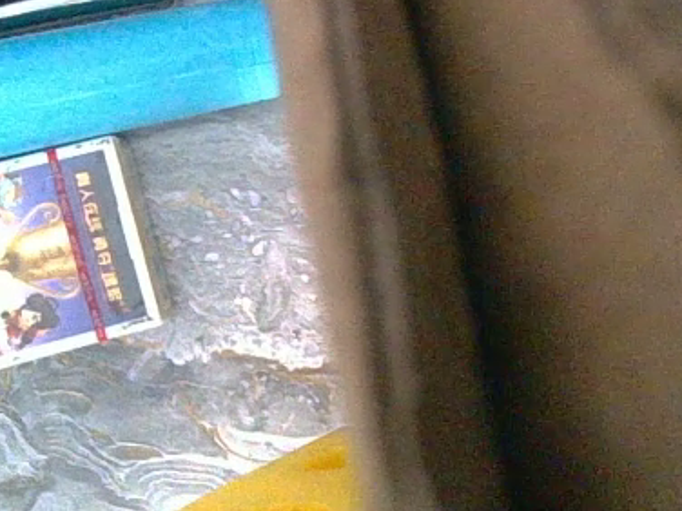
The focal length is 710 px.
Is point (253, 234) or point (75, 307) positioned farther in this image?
point (253, 234)

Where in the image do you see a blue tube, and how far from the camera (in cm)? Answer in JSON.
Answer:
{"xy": [33, 98], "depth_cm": 20.3}

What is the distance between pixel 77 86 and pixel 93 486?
130 mm

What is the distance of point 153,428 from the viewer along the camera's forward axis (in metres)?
0.243

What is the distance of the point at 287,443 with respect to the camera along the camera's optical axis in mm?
247

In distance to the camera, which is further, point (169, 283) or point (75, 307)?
point (169, 283)

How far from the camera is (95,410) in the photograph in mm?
241

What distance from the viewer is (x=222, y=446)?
0.805ft

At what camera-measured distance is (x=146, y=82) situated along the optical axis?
0.678ft

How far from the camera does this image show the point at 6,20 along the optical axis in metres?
0.220

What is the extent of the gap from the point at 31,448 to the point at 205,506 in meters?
0.191

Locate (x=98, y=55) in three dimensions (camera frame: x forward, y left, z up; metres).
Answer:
(0.203, 0.069, 0.057)

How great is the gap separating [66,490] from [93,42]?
0.471ft

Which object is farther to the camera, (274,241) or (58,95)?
(274,241)

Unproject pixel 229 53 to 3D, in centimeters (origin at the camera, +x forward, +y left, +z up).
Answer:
(20.7, 3.3, 5.9)

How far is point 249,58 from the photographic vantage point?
0.208 m

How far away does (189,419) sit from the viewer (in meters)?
0.244
